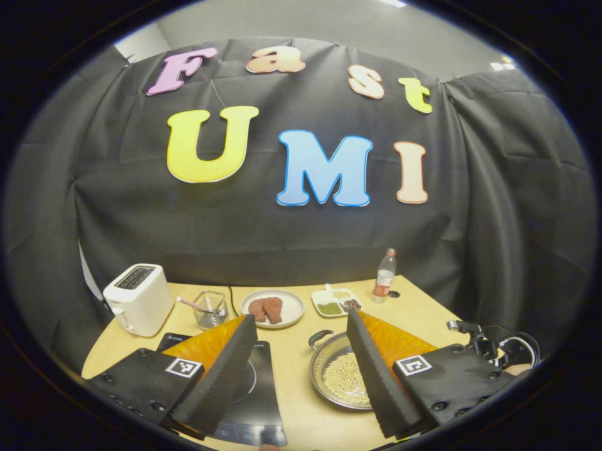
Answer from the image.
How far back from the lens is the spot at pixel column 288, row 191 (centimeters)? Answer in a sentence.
The spot at pixel column 288, row 191 lies at roughly 72.0 cm from the camera.
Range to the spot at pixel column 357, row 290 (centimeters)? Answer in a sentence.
Looking through the camera, the spot at pixel column 357, row 290 is about 77.2 cm away.
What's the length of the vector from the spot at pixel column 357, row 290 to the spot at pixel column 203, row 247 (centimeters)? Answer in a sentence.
The estimated distance from the spot at pixel column 203, row 247 to the spot at pixel column 357, row 290 is 65.9 cm.
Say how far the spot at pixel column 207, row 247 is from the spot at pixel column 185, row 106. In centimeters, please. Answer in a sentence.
In the real scene, the spot at pixel column 207, row 247 and the spot at pixel column 185, row 106 are separated by 65.9 cm, point to point.
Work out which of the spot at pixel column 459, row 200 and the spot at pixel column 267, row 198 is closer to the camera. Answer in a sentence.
Weighing the spot at pixel column 459, row 200 against the spot at pixel column 267, row 198 for camera distance, the nearer is the spot at pixel column 267, row 198.
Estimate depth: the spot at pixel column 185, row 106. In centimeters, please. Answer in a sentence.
The spot at pixel column 185, row 106 is at a depth of 55.1 cm.
